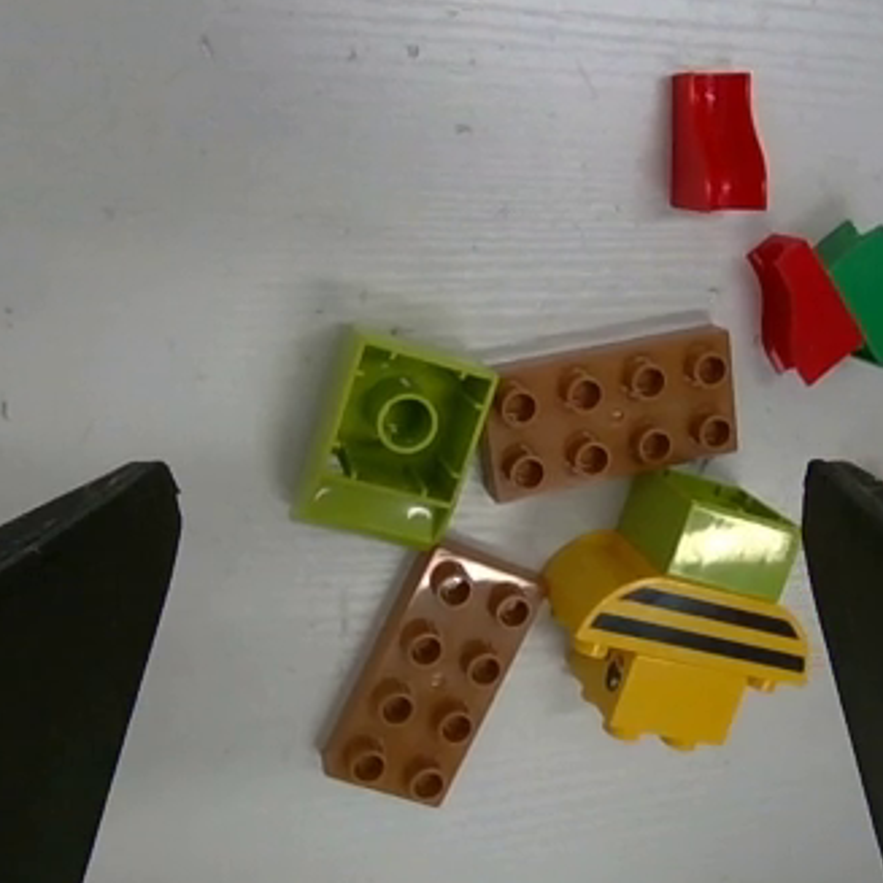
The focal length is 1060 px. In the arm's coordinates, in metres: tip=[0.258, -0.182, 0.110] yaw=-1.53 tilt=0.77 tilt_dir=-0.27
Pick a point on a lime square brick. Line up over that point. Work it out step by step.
Lime square brick: at (403, 411)
Going straight down, the gripper lands at: (392, 388)
Gap right in the picture ≈ 0.003 m
Gap up in the picture ≈ -0.007 m
Picture right, in the arm's axes = (cos(yaw), sin(yaw)) = (cos(-1.53), sin(-1.53)) = (0.041, -0.999)
Picture up, in the arm's axes = (-sin(yaw), cos(yaw)) = (0.999, 0.041)
Move = gap right · picture right + gap up · picture up = 0.003 · (0.041, -0.999) + (-0.007) · (0.999, 0.041) = (-0.007, -0.003) m
Target = tip + move = (0.258, -0.182) + (-0.007, -0.003) = (0.251, -0.185) m
Distance to move = √((-0.007)² + (-0.003)²) = 0.008 m
Already lined up (within 0.02 m)? 0.008 < 0.02, so yes
